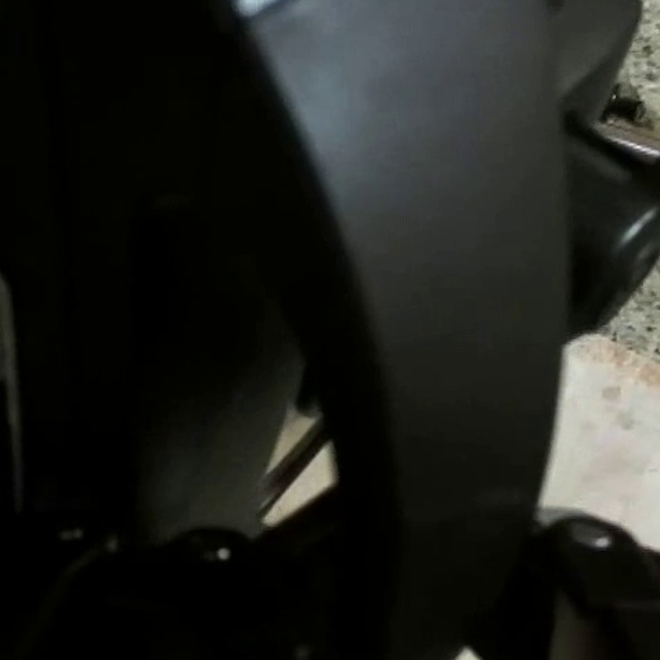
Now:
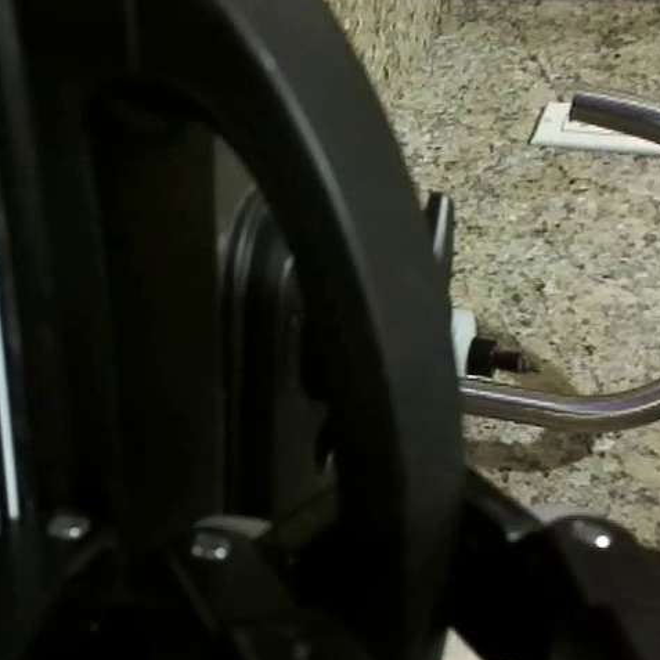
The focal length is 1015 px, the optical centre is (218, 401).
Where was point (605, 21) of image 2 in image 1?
out of view
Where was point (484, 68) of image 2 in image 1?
out of view
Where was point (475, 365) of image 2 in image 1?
[591, 108]
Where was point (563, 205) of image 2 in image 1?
out of view
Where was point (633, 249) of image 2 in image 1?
out of view
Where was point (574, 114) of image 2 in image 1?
out of view
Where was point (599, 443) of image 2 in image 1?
out of view
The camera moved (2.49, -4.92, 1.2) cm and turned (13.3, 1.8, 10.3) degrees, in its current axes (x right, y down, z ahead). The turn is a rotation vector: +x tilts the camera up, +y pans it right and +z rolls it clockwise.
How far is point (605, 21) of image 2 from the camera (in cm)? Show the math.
In image 1: out of view, so can't triangulate
Depth ≈ 105.6 cm
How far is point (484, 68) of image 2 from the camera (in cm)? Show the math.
In image 1: out of view, so can't triangulate
Depth ≈ 104.1 cm
